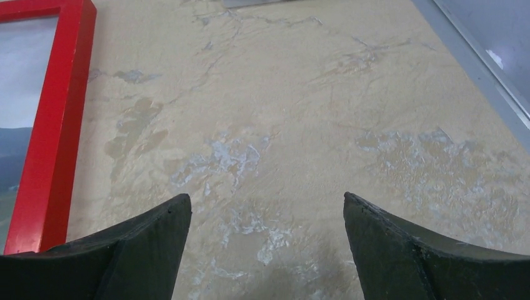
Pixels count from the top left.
The gap between the jaw tips and the pane at (26,35) is about eleven inches.
